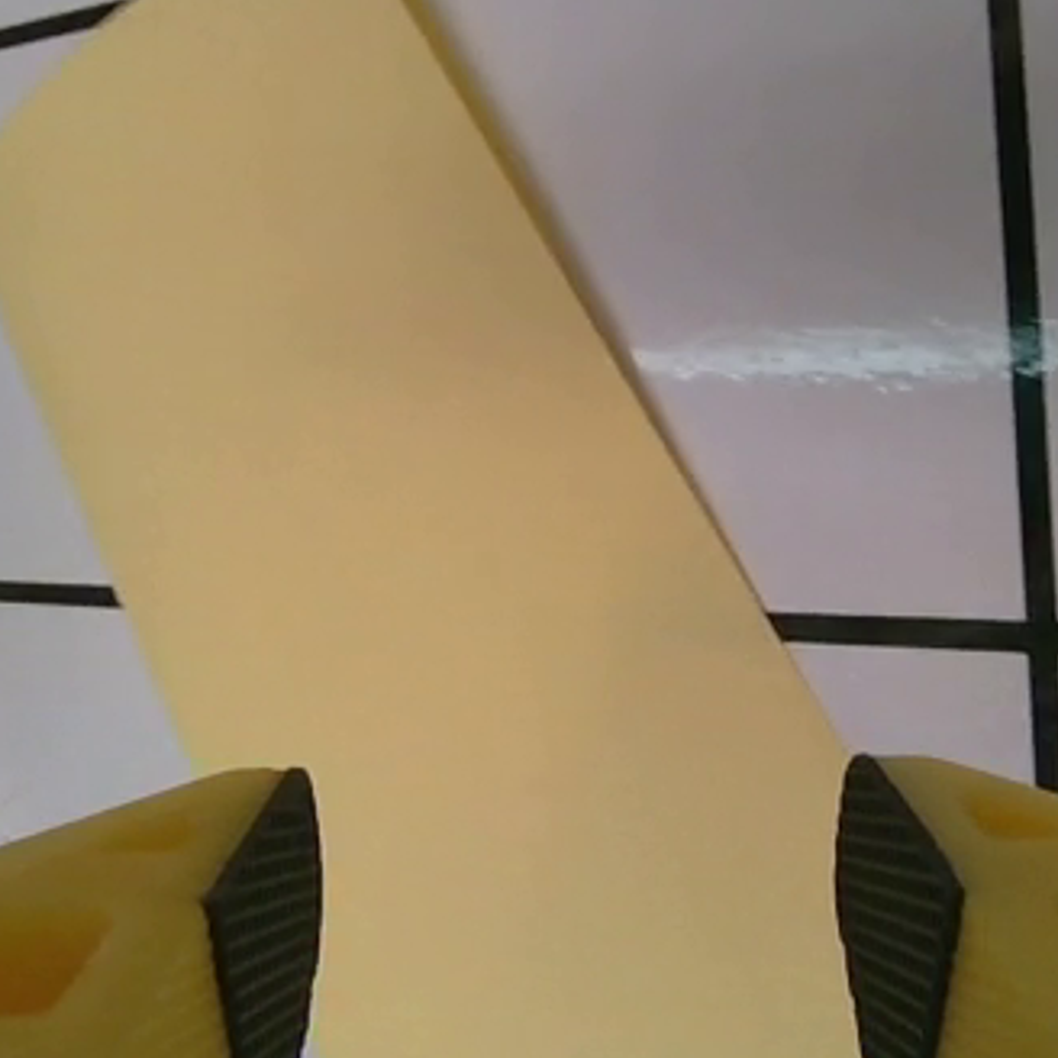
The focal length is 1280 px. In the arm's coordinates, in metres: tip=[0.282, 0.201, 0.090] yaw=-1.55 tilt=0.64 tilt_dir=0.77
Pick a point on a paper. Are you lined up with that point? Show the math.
Paper: pixel (391, 475)
Spot straight below the gripper: (858, 616)
Gap right in the picture: about -0.071 m
Gap up in the picture: about 0.016 m
Picture right, in the arm's axes = (cos(yaw), sin(yaw)) = (cos(-1.55), sin(-1.55)) = (0.021, -1.000)
Picture up, in the arm's axes = (-sin(yaw), cos(yaw)) = (1.000, 0.021)
Move = gap right * picture right + gap up * picture up = -0.071 * (0.021, -1.000) + 0.016 * (1.000, 0.021) = (0.015, 0.071) m
New position = tip + move = (0.282, 0.201) + (0.015, 0.071) = (0.297, 0.272) m
Length of the move = sqrt(0.015^2 + 0.071^2) = 0.073 m
Lined up (within 0.02 m)? 0.073 >= 0.02, so no
